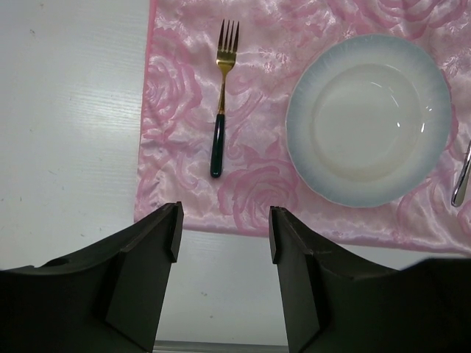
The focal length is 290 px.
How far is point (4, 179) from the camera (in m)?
0.370
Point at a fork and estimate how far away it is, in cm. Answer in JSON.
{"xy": [226, 55], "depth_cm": 35.3}
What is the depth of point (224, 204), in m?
0.390
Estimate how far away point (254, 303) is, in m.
0.433
